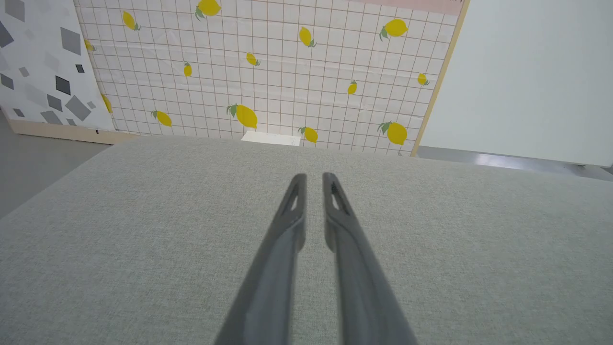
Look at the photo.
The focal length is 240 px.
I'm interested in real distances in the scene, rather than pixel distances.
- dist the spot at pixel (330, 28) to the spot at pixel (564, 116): 1.152 metres
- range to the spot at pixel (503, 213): 0.300 metres
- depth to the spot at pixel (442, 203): 0.309 metres
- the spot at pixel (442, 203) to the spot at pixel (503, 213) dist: 0.080 metres
